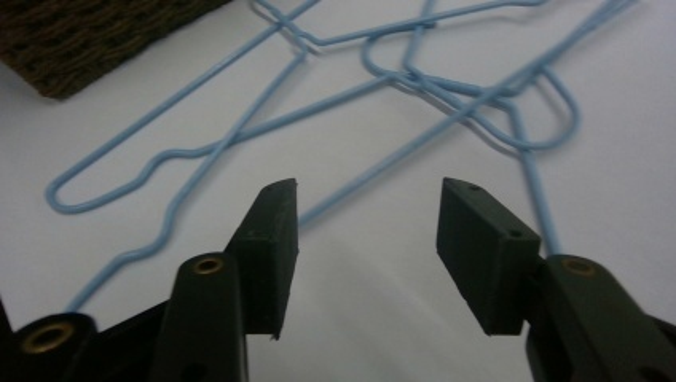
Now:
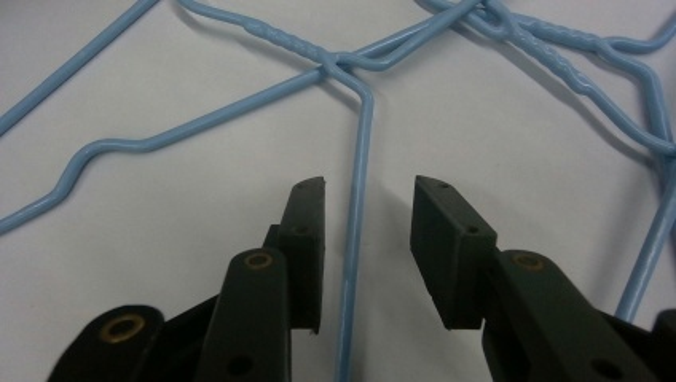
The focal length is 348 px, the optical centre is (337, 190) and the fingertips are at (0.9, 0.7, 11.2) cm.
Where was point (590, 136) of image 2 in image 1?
[478, 142]
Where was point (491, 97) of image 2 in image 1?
[414, 122]
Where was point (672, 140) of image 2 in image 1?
[529, 143]
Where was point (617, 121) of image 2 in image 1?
[493, 132]
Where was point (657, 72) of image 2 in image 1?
[520, 106]
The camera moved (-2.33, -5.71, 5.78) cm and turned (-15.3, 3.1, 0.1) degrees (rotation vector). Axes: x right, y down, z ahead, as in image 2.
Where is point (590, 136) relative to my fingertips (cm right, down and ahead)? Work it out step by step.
Match in image 1: (478, 142)
Lens distortion: small
With the camera's turn undone = (478, 142) rotated by (15.3, -3.1, -0.1) degrees = (466, 43)
Disparity in x = 466 - 590 = -124 px
Pixels from centre = 466 - 337 = 129 px
Depth = (focal length * move right - pixels from centre * move ahead) / disparity = (348 * (-2.33) - 129 * 5.78) / (-124) = (-810.84 - 745.62) / (-124) = -1556.46 / (-124) = 12.6 cm
Right of the camera = (x - centre x) * depth / focal length = (590 - 337) * 12.6 / 348 = 9.2 cm
Down from the camera = (y - centre y) * depth / focal length = (136 - 190) * 12.6 / 348 = -2.0 cm
From the fingertips = (right, down, depth) - fingertips = (9.2, -2.0, 12.6) - (0.9, 0.7, 11.2) = (8.3, -2.7, 1.4) cm
Between the fingers? no
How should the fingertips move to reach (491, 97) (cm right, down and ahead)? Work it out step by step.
Match in image 1: (414, 122)
Lens distortion: small
With the camera's turn undone = (414, 122) rotated by (15.3, -3.1, -0.1) degrees = (400, 19)
Disparity in x = 400 - 491 = -91 px
Pixels from centre = 400 - 337 = 63 px
Depth = (focal length * move right - pixels from centre * move ahead) / disparity = (348 * (-2.33) - 63 * 5.78) / (-91) = (-810.84 - 364.14) / (-91) = -1174.98 / (-91) = 12.9 cm
Right of the camera = (x - centre x) * depth / focal length = (491 - 337) * 12.9 / 348 = 5.7 cm
Down from the camera = (y - centre y) * depth / focal length = (97 - 190) * 12.9 / 348 = -3.4 cm
From the fingertips = (right, down, depth) - fingertips = (5.7, -3.4, 12.9) - (0.9, 0.7, 11.2) = (4.8, -4.1, 1.7) cm
Between the fingers? no
